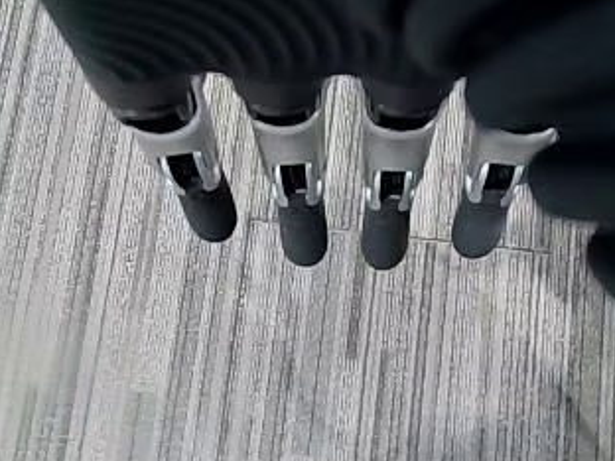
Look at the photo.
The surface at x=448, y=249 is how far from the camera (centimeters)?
57.2 cm.

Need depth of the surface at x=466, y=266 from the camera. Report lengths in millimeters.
566 mm.

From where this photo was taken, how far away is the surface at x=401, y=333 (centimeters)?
55.0 cm.

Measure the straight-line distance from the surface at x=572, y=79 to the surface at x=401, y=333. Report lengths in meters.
0.501 m.

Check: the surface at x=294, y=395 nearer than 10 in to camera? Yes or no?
No.

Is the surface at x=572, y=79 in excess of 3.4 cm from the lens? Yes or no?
Yes.

